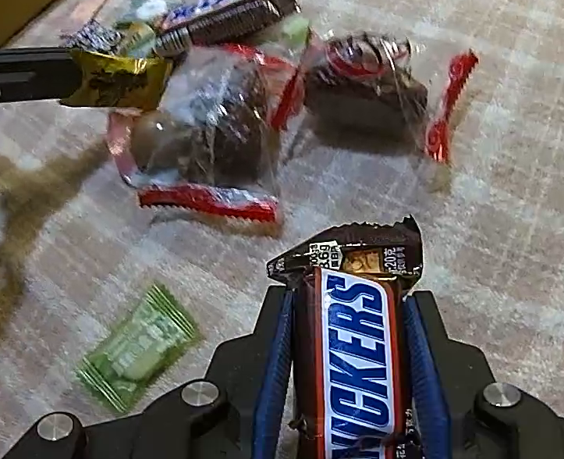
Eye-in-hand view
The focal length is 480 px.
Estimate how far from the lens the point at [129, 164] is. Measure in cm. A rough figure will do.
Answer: ~21cm
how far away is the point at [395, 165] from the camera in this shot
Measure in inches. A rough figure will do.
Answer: ~7in
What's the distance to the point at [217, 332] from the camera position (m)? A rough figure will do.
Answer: ~0.16m
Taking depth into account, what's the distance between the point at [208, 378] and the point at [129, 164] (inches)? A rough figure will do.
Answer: ~6in
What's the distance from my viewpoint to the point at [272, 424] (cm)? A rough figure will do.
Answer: ~8cm
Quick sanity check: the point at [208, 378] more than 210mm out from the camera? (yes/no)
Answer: No
